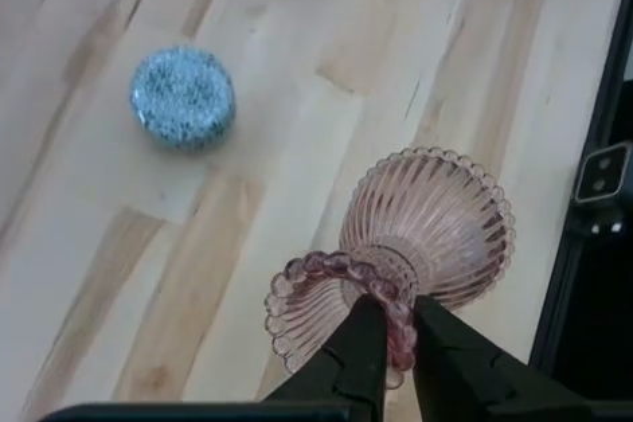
Question: How far is it from the squat pink patterned round holder at (428, 234) over to the blue patterned round holder at (183, 94)?
Answer: 24 cm.

Question: From this photo, how wide is the blue patterned round holder at (183, 94)?
Answer: 7 cm.

Question: I want to know how far the blue patterned round holder at (183, 94) is from the camera.
Answer: 30 cm.

